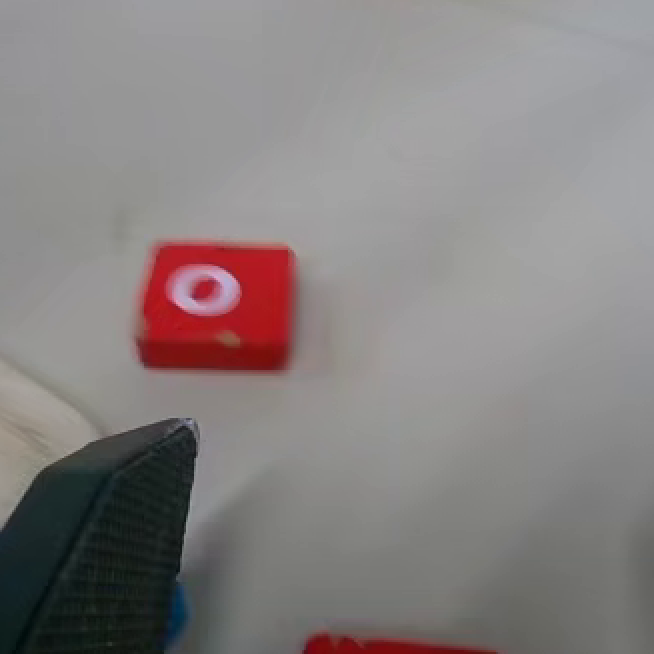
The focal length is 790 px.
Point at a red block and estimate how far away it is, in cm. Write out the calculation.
Pixel: (215, 301)
Endpoints: (143, 307), (293, 307)
Span in pixels = 293 - 143 = 150 px
Physical span ≈ 2.9 cm
Distance from the camera = focal length × physical span / span in pixels = 790 × 2.9 / 150 = 15.3 cm
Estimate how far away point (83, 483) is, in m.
0.074
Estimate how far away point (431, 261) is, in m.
0.180
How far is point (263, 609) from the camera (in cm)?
12.0
